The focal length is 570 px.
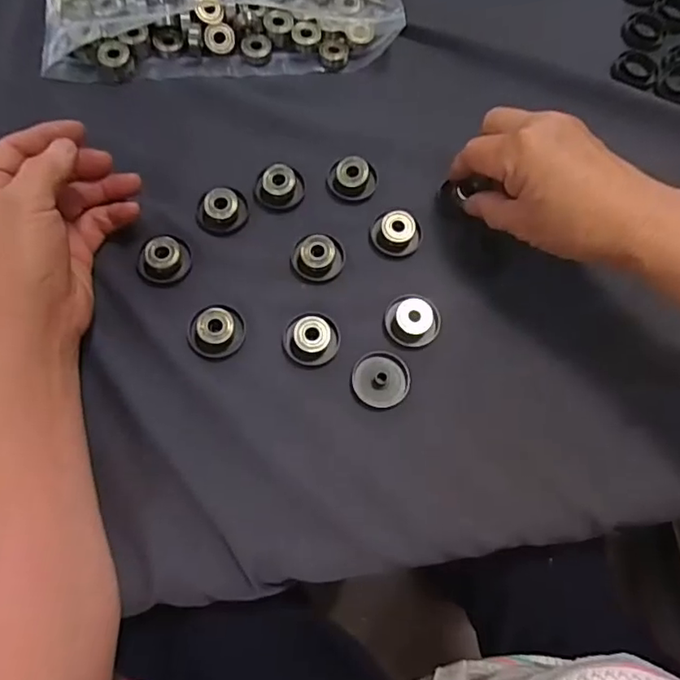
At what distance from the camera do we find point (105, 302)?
1.134ft

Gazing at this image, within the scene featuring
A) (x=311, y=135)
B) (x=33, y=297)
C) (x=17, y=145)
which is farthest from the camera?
(x=311, y=135)

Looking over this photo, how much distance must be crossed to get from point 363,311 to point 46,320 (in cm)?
17.5

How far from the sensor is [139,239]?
360mm

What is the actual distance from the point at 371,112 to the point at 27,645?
0.376 metres

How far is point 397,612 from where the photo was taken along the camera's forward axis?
0.716 m

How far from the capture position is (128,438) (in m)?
0.318

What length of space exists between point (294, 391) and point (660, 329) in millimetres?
229

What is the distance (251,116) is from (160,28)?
9.3 cm

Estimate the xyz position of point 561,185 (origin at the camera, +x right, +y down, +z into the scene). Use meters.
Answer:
(0.115, -0.080, 0.294)

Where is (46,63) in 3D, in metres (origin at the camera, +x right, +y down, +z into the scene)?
(-0.206, -0.194, 0.406)

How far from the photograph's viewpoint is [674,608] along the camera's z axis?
79.5 cm

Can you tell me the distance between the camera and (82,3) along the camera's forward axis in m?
0.408

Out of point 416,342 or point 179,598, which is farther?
point 416,342

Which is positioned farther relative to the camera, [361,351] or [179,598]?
[361,351]

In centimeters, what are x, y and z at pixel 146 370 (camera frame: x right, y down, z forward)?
(-11.2, 1.8, 33.2)

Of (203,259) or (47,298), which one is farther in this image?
(203,259)

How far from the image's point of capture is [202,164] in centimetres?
39.0

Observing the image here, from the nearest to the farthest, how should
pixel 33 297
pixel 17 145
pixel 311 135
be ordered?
pixel 33 297 < pixel 17 145 < pixel 311 135

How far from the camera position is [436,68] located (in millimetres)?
426

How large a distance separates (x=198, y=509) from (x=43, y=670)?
95 millimetres

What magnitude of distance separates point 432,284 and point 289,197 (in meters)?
0.112

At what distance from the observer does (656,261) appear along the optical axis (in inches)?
11.04
